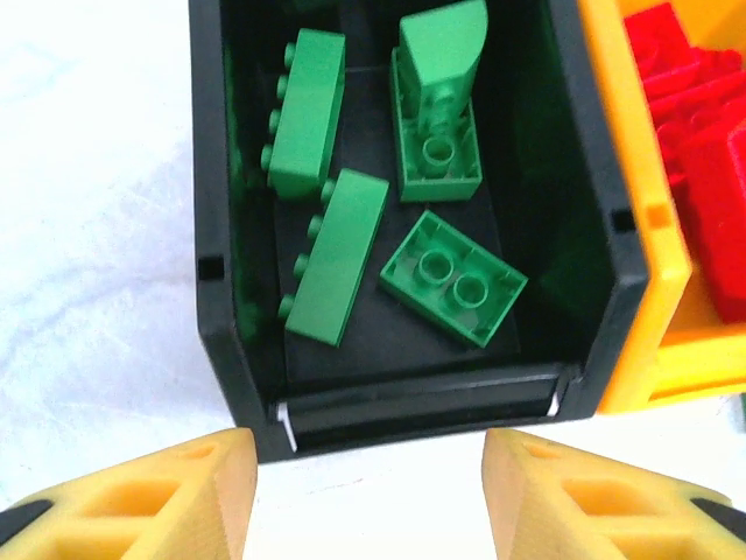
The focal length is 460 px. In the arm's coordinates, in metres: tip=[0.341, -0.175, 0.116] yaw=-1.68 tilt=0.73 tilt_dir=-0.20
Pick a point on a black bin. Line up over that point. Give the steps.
Black bin: pixel (210, 268)
Where the gripper would land: (355, 437)
Offset right in the image ≈ -0.039 m
Offset up in the image ≈ 0.045 m
Image right, in the arm's axes = (cos(yaw), sin(yaw)) = (cos(-1.68), sin(-1.68)) = (-0.109, -0.994)
Image up, in the arm's axes = (-sin(yaw), cos(yaw)) = (0.994, -0.109)
Move = offset right × image right + offset up × image up = -0.039 × (-0.109, -0.994) + 0.045 × (0.994, -0.109) = (0.049, 0.034) m
New position = tip + move = (0.341, -0.175) + (0.049, 0.034) = (0.390, -0.141) m
Length of the move = √(0.049² + 0.034²) = 0.060 m
Lined up to begin with (within 0.02 m)? 0.060 ≥ 0.02, so no
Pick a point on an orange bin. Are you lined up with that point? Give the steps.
Orange bin: pixel (664, 254)
Where the gripper would land: (355, 437)
Offset right in the image ≈ 0.082 m
Offset up in the image ≈ 0.048 m
Image right, in the arm's axes = (cos(yaw), sin(yaw)) = (cos(-1.68), sin(-1.68)) = (-0.109, -0.994)
Image up, in the arm's axes = (-sin(yaw), cos(yaw)) = (0.994, -0.109)
Move = offset right × image right + offset up × image up = 0.082 × (-0.109, -0.994) + 0.048 × (0.994, -0.109) = (0.039, -0.087) m
New position = tip + move = (0.341, -0.175) + (0.039, -0.087) = (0.380, -0.262) m
Length of the move = √(0.039² + (-0.087)²) = 0.095 m
Lined up (within 0.02 m)? 0.095 ≥ 0.02, so no
